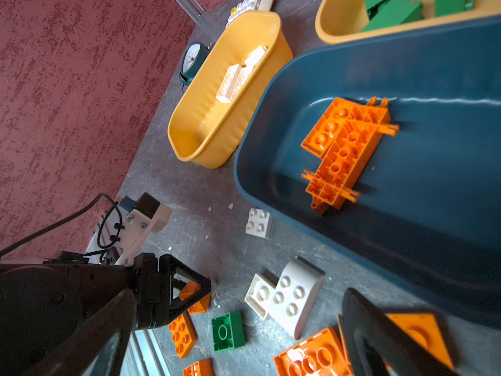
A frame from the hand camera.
Q: Which is closer to the end-of-arm tool, the green brick at pixel (229,334) or the white block at pixel (299,282)?
A: the white block
Q: tcp to the yellow tray at pixel (195,119) along the approach axis, how far
Roughly is fine.
A: 389 mm
Q: In the left-right direction, how far is the yellow tray at pixel (195,119) from the fingers? Roughly is fine.
A: left 85 mm
